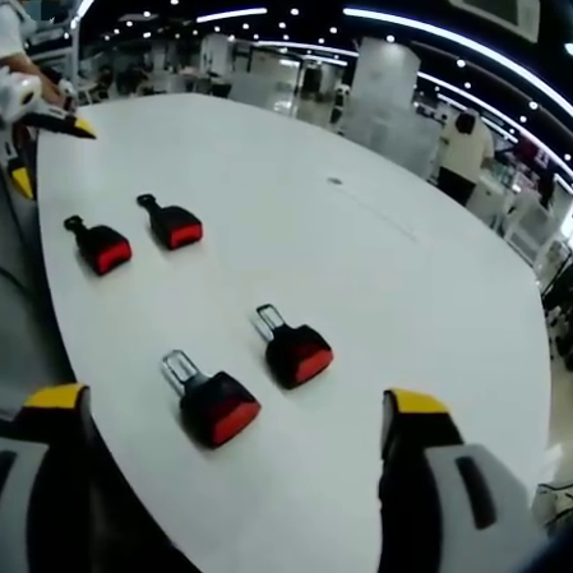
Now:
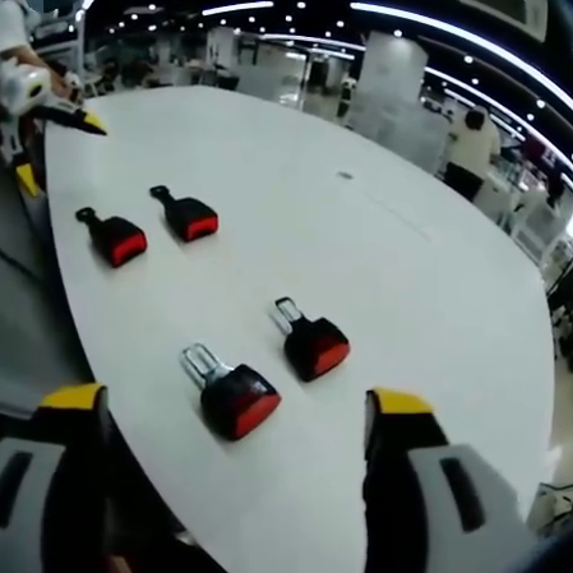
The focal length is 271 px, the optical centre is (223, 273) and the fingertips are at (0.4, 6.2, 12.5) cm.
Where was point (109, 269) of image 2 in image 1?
[94, 277]
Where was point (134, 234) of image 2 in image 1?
[119, 242]
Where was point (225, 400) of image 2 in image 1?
[204, 407]
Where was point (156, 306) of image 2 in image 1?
[139, 314]
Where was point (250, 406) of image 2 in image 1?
[229, 413]
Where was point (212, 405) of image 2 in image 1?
[191, 412]
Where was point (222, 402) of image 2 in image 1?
[201, 409]
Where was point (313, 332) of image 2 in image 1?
[294, 339]
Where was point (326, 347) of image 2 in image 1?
[307, 354]
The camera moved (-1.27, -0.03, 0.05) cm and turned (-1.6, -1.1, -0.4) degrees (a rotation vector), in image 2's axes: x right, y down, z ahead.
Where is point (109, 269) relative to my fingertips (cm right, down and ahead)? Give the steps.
Same point in image 1: (94, 277)
Lens distortion: small
With the camera's turn undone = (94, 277) rotated by (1.6, 1.1, 0.4) degrees = (100, 269)
Parallax in x = 100 − 109 = -9 px, too small to triangulate
Estimated depth ≈ 29.4 cm
Right of the camera ≈ -13.2 cm
Down from the camera ≈ -0.5 cm
Offset = (right, down, depth) − fingertips = (-13.2, -0.5, 29.4) − (0.4, 6.2, 12.5) = (-13.6, -6.7, 16.9) cm
Would closing now pinch that exact spot? no
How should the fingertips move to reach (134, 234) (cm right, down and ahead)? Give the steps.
Same point in image 1: (119, 242)
Lens distortion: small
With the camera's turn undone = (119, 242) rotated by (1.6, 1.1, 0.4) degrees = (125, 234)
Parallax in x = 125 − 134 = -9 px, too small to triangulate
Estimated depth ≈ 29.7 cm
Right of the camera ≈ -10.2 cm
Down from the camera ≈ -4.6 cm
Offset = (right, down, depth) − fingertips = (-10.2, -4.6, 29.7) − (0.4, 6.2, 12.5) = (-10.6, -10.8, 17.2) cm
Would closing now pinch that exact spot? no
